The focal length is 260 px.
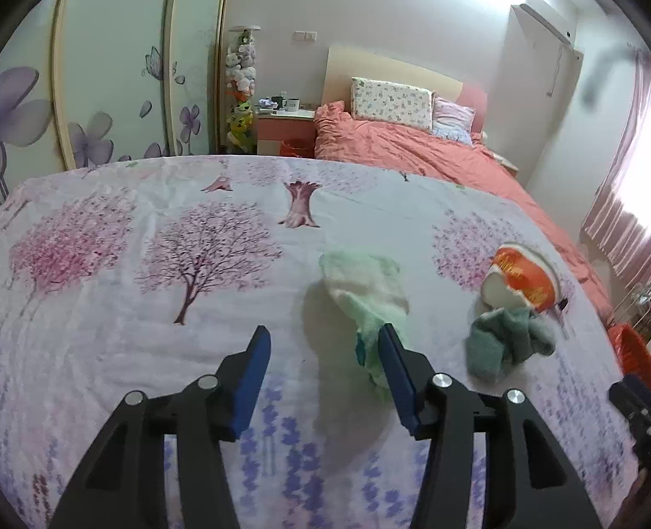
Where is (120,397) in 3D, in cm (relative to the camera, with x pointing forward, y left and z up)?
(10.5, 12.3, -7.9)

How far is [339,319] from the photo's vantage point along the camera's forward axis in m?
0.177

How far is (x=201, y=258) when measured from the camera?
198 mm

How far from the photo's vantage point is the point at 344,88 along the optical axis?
1.649 meters

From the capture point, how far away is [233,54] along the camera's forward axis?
131.3 centimetres

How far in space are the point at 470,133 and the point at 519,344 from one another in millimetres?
2345

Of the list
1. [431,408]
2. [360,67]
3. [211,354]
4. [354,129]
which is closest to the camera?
[431,408]

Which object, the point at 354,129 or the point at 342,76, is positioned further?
the point at 342,76

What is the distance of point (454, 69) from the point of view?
155.2cm

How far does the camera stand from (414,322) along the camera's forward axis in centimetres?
18.4

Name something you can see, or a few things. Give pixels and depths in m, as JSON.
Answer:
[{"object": "flowered table", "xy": [114, 255], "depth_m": 0.183}, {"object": "pale green cloth", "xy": [366, 289], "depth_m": 0.156}]

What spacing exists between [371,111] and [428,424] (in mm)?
1931

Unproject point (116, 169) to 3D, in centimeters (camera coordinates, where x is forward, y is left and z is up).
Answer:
(30.6, 34.3, 15.9)

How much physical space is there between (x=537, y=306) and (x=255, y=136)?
6.698 feet

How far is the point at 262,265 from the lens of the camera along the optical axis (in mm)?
204

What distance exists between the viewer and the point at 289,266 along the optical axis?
206 mm

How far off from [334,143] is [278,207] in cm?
109.2

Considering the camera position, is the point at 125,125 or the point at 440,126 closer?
the point at 125,125
